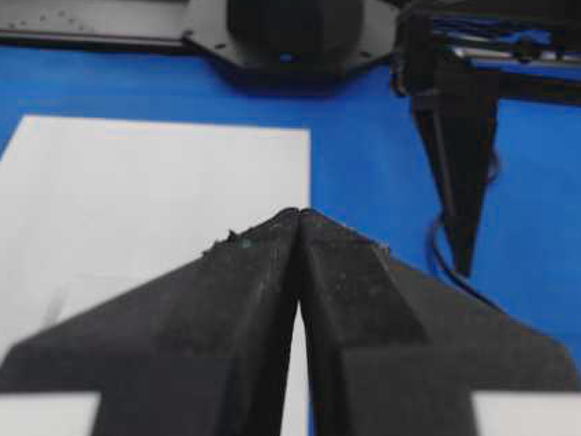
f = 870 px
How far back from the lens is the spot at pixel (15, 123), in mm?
471
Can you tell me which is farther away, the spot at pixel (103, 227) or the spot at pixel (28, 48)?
spot at pixel (28, 48)
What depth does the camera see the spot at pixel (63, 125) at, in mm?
471
